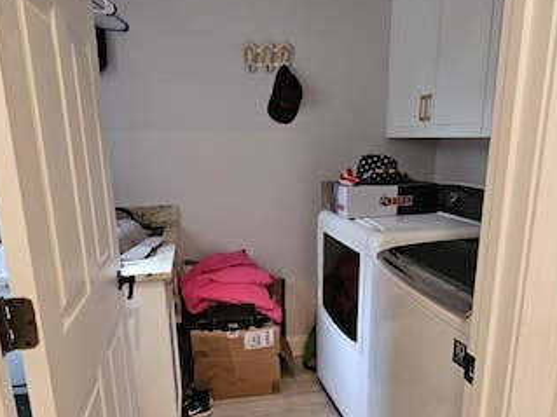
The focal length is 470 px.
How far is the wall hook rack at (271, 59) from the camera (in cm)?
250.2
